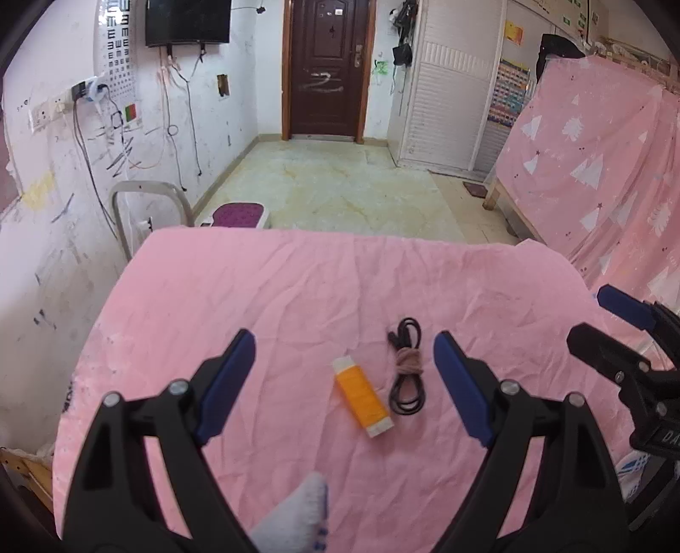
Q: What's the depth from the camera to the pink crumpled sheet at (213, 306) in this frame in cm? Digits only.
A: 20
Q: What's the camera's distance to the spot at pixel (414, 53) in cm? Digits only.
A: 152
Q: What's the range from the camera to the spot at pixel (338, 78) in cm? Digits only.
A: 219
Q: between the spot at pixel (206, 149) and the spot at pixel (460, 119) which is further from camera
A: spot at pixel (460, 119)
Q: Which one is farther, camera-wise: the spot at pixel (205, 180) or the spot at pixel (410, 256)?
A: spot at pixel (205, 180)
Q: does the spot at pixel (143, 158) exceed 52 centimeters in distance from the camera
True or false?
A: True.
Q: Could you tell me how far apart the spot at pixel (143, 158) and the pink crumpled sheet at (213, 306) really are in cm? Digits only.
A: 120
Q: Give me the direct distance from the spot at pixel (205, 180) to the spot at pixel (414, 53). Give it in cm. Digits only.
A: 189
